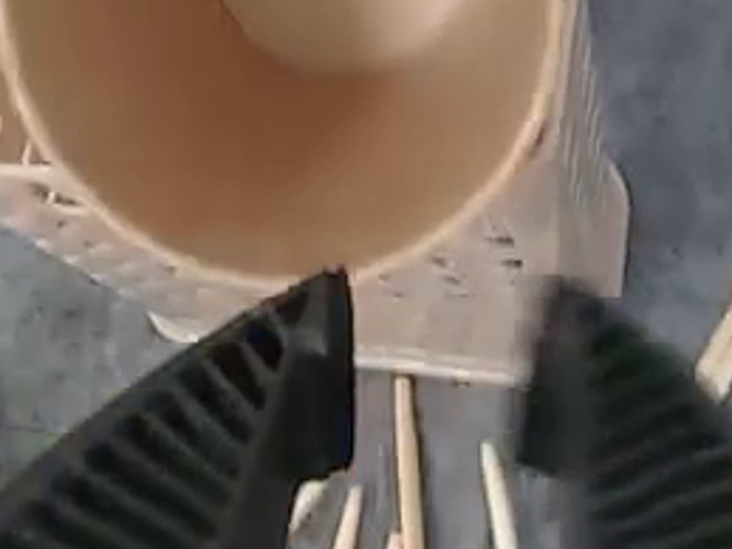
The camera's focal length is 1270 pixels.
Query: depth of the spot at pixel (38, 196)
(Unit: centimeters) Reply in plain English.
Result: Along the camera's viewing axis, the spot at pixel (38, 196) is 27.2 cm out.
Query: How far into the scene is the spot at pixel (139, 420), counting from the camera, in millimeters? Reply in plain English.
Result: In camera coordinates, the spot at pixel (139, 420) has a depth of 109 mm.
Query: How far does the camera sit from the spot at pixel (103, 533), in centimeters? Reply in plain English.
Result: The camera is separated from the spot at pixel (103, 533) by 9.8 cm.
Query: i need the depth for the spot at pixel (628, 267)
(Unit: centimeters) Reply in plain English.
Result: The distance from the camera to the spot at pixel (628, 267) is 37.4 cm.
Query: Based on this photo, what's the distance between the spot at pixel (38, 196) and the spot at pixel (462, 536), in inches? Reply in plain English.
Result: The estimated distance from the spot at pixel (462, 536) to the spot at pixel (38, 196) is 6.2 in.
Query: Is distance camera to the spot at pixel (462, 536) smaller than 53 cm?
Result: Yes.
